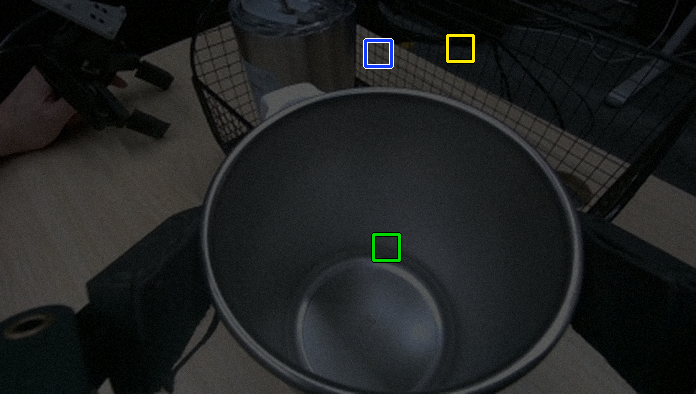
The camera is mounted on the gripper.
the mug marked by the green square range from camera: 0.126 m
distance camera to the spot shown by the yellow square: 1.679 m
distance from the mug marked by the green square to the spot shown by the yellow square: 1.792 m
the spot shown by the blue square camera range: 0.527 m
